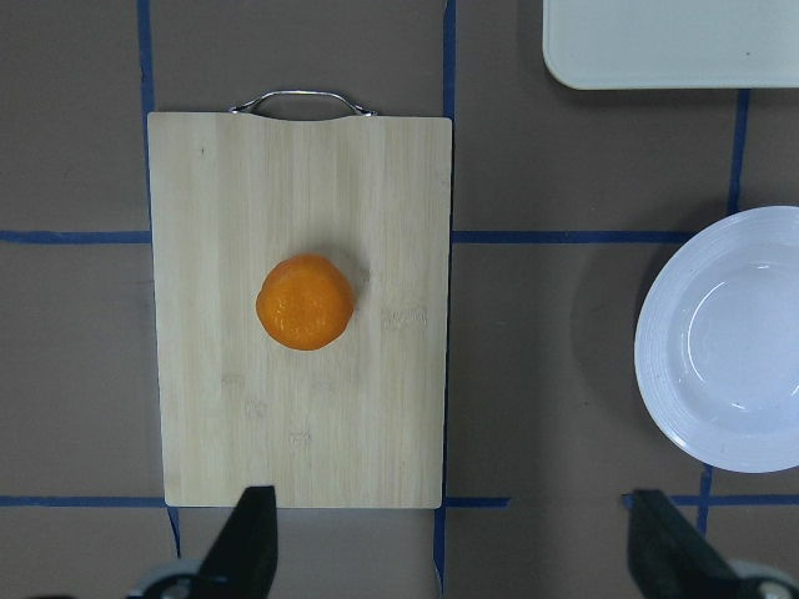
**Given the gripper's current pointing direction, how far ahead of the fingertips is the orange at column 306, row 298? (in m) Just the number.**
0.264

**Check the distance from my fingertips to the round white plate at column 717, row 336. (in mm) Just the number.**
427

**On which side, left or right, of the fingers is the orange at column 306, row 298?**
left

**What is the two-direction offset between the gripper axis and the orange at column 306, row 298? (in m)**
left by 0.084 and up by 0.030

